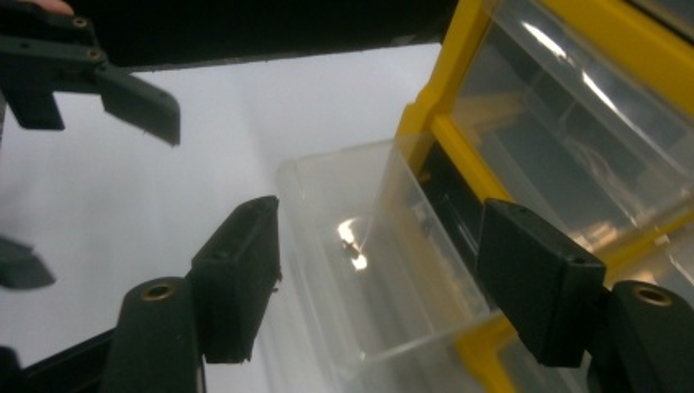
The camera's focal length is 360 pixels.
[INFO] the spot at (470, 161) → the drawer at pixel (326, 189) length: 10 centimetres
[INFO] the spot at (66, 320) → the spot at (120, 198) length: 10 centimetres
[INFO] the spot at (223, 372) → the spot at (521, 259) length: 22 centimetres
